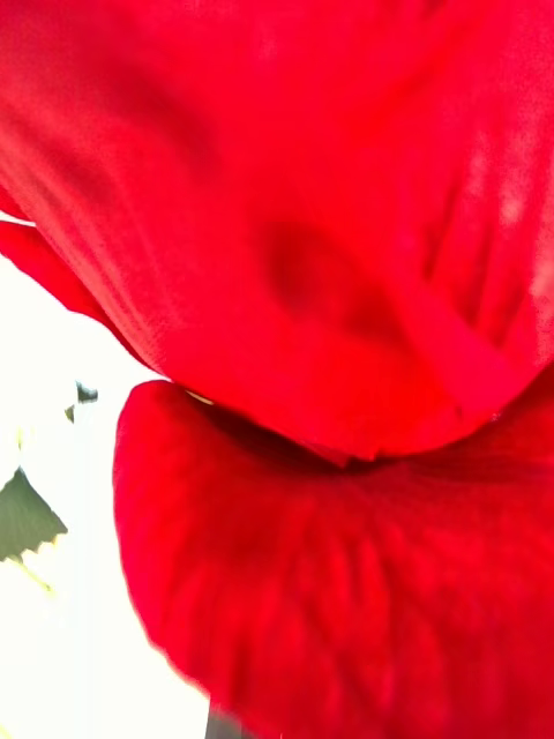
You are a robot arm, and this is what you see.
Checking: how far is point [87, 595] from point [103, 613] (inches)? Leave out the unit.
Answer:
0.7
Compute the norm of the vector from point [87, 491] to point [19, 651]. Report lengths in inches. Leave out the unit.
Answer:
5.3
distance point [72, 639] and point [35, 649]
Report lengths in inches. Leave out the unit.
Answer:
1.1
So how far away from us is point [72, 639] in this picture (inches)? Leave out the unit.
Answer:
12.2
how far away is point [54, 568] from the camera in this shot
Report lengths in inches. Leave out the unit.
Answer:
11.8
